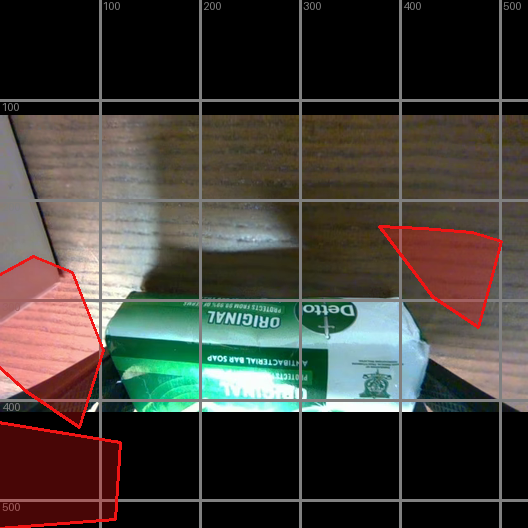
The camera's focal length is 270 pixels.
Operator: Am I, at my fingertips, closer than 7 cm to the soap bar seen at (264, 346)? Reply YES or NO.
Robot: YES.
